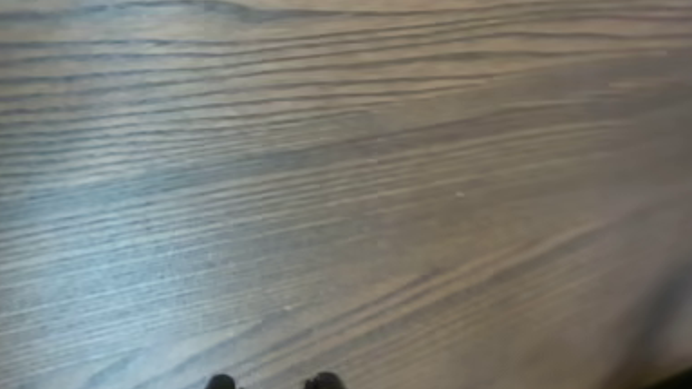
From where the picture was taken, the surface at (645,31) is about 14 inches away.
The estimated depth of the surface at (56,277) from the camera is 9 inches.
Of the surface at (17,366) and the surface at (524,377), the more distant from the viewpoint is the surface at (524,377).
